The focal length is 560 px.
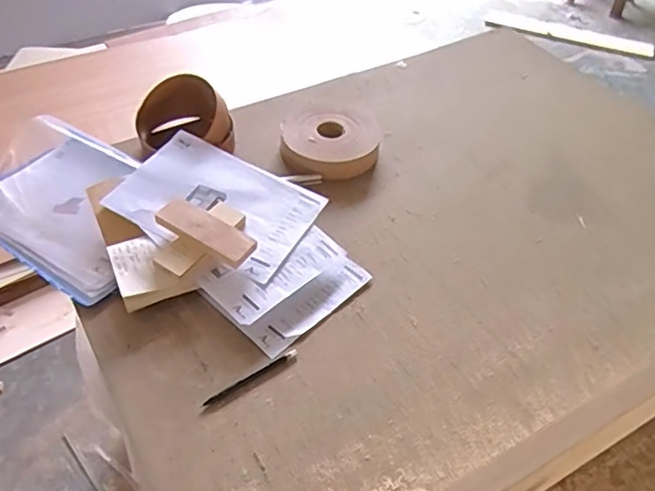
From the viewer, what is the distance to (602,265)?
2.995 ft

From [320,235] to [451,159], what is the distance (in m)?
0.360

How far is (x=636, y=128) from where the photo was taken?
3.962ft

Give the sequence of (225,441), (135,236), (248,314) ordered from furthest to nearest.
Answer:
1. (135,236)
2. (248,314)
3. (225,441)

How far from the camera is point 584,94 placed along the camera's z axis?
1302 millimetres

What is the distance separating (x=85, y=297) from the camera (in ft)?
2.653

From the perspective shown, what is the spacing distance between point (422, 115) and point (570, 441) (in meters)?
0.778

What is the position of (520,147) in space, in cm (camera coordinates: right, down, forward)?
(38.9, -19.9, 112.7)

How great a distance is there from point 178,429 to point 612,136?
1.043 m

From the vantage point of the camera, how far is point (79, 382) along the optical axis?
5.200ft

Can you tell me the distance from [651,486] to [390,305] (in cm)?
39.3

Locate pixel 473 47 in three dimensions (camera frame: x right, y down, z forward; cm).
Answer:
(36.9, -50.2, 141.2)

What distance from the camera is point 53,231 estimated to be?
36.08 inches

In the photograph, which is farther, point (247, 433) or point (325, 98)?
point (325, 98)

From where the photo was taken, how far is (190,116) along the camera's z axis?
110.5 cm

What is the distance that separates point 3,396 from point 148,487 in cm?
116.7

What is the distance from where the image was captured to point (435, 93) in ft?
4.100

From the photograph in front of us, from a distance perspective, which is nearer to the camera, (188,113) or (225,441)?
(225,441)

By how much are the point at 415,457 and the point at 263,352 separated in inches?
9.32

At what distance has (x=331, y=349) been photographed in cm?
77.4

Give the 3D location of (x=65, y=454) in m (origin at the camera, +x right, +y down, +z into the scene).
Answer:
(-0.682, 0.545, 1.473)

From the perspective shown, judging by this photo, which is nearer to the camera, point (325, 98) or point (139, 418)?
point (139, 418)

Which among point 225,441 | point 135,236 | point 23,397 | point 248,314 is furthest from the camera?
point 23,397
